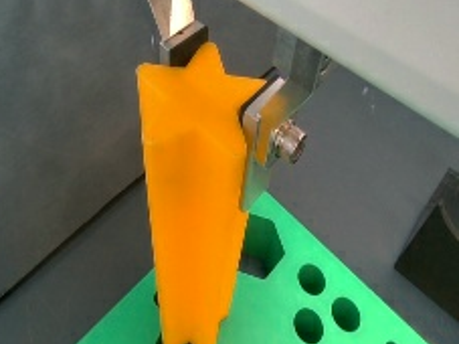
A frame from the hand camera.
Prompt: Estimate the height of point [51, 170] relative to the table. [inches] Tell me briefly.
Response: Relative to the table, the height of point [51, 170] is 1.8 inches.

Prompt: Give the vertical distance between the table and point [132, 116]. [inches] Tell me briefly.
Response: Relative to the table, the height of point [132, 116] is 1.6 inches.

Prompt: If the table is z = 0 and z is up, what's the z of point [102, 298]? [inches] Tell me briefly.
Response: Relative to the table, the height of point [102, 298] is 0.0 inches.

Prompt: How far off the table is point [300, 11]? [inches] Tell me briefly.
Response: Relative to the table, the height of point [300, 11] is 9.5 inches.

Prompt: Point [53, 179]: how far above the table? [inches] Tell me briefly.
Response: Point [53, 179] is 1.6 inches above the table.

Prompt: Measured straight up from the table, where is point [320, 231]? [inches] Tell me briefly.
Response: Measured up from the table, point [320, 231] is at 0.0 inches.

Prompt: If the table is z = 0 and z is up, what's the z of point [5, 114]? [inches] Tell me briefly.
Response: Relative to the table, the height of point [5, 114] is 3.6 inches.

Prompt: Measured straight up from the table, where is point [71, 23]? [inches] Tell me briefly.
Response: Relative to the table, the height of point [71, 23] is 4.6 inches.

